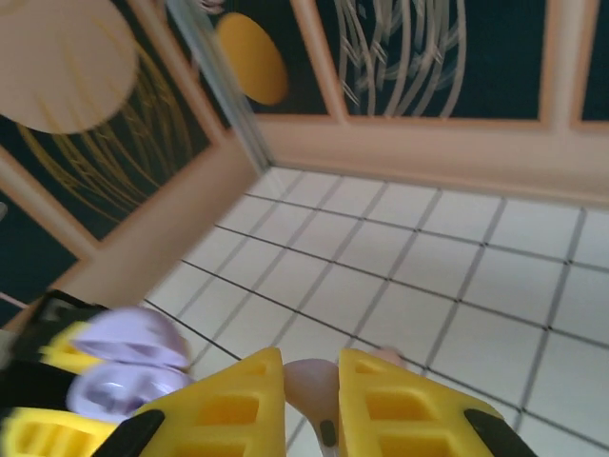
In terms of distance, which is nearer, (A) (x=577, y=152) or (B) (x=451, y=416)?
(B) (x=451, y=416)

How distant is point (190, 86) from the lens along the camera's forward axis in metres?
0.756

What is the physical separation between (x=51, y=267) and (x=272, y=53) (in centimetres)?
53.6

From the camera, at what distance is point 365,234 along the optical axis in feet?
2.024

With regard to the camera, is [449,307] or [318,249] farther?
[318,249]

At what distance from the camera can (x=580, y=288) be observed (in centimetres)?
43.4

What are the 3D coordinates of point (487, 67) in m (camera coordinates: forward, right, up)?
(0.484, 0.238, 0.215)

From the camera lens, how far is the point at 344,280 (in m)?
0.567

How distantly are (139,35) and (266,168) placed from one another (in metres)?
0.383

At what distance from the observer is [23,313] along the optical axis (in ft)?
2.005

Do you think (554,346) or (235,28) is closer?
(554,346)

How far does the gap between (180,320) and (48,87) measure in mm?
423

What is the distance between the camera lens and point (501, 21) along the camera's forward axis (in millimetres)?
438

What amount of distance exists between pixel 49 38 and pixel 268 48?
1.131 feet

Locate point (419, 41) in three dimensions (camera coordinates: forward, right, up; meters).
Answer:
(0.512, 0.158, 0.262)

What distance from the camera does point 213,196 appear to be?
0.847 m

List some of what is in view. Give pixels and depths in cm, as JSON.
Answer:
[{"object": "lilac earbud", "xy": [310, 383], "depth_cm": 9.2}, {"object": "case", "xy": [122, 369], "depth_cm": 14.4}]

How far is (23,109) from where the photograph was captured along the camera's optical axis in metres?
0.561
